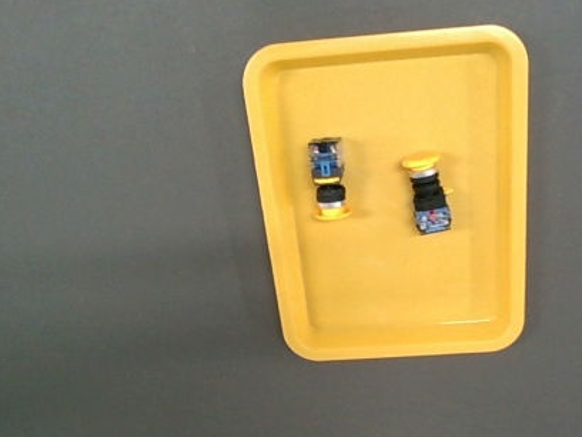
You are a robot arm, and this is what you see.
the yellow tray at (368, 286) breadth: 26.4cm.
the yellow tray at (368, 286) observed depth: 62.1cm.
